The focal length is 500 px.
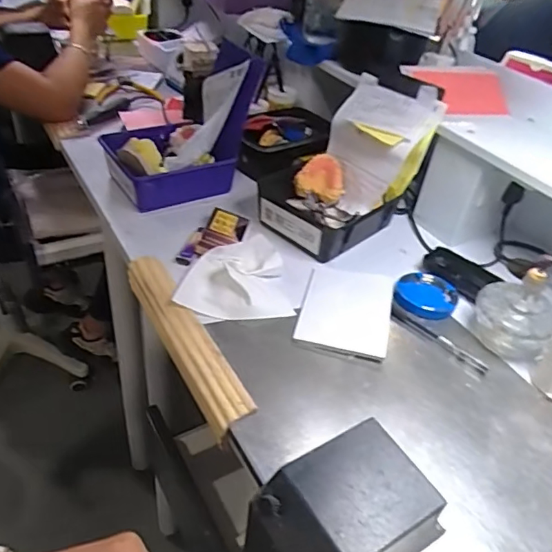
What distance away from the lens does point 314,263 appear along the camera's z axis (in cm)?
69.2

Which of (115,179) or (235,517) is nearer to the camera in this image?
(235,517)

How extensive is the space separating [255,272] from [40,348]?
101.3 cm

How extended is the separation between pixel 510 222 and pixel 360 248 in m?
0.237

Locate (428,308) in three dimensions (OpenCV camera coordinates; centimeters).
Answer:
(19.3, 4.1, 64.0)

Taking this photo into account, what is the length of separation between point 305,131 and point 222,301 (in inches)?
16.91

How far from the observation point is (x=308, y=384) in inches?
21.09

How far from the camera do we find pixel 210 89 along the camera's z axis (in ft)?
2.638

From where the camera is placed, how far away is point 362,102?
75.7cm

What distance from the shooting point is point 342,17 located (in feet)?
2.570

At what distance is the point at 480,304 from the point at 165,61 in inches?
35.12

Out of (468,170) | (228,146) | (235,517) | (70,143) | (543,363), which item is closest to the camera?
(543,363)

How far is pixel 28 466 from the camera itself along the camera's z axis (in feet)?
4.100

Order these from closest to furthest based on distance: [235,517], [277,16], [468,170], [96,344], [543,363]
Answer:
[543,363], [235,517], [468,170], [277,16], [96,344]

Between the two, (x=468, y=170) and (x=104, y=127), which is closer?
(x=468, y=170)

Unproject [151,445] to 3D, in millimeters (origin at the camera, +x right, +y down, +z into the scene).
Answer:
(-287, 391, 1165)

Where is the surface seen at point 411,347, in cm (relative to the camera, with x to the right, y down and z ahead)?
(16.0, 8.4, 59.5)

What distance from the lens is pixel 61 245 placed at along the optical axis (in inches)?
34.26

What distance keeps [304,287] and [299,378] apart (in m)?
0.164

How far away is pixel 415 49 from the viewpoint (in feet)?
2.566

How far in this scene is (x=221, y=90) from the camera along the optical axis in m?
0.785

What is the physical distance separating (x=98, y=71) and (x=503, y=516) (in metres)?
1.094

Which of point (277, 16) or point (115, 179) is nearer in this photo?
point (115, 179)
